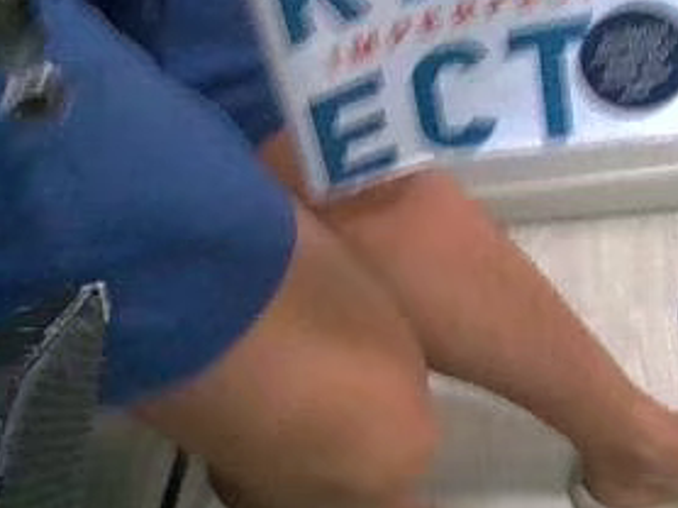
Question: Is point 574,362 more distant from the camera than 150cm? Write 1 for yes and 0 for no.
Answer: 0

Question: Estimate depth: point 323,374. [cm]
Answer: 46.8cm.

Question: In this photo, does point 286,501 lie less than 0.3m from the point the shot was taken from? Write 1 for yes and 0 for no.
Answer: 0

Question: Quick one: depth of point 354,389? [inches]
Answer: 19.0in.

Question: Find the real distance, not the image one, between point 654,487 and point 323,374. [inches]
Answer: 16.6in.

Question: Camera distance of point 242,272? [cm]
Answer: 42.6cm.

